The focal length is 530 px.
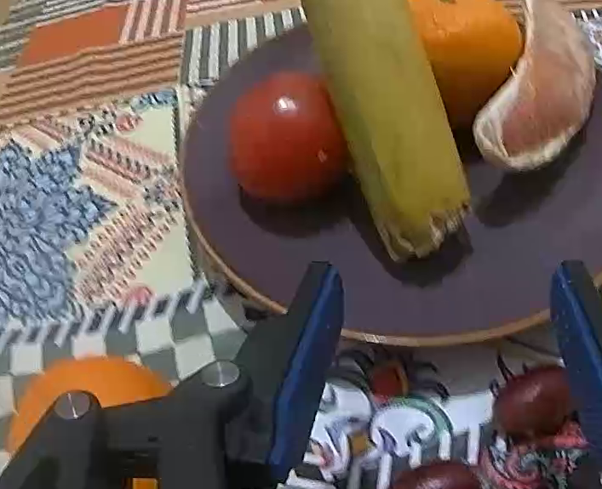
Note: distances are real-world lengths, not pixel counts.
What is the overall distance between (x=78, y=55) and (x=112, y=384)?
2.143ft

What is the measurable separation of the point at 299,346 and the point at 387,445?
81 millimetres

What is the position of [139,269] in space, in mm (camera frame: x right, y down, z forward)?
(-69, 12, 216)

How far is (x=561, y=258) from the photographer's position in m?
0.167

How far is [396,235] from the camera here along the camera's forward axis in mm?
169

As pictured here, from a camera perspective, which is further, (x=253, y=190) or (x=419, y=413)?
(x=253, y=190)

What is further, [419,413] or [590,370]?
[419,413]

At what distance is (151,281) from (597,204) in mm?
180

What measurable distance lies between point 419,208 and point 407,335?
41 millimetres

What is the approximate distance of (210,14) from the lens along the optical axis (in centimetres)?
67.3

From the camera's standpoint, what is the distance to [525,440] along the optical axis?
5.91 inches

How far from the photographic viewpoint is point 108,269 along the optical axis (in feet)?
0.716

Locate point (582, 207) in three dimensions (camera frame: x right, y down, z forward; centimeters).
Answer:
(10.7, -1.2, 18.0)

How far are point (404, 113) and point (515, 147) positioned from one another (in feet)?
0.150

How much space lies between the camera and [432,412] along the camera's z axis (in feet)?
0.534

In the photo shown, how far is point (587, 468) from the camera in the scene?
13.9 centimetres

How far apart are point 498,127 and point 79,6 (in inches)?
31.67

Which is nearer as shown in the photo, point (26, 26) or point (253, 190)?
point (253, 190)

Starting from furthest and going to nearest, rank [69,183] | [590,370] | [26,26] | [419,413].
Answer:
[26,26], [69,183], [419,413], [590,370]

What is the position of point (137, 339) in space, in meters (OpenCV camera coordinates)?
(-0.065, 0.038, 0.197)

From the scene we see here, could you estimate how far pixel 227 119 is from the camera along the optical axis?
0.757 ft

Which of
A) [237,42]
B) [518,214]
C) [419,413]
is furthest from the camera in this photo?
[237,42]

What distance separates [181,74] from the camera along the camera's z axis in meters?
0.602
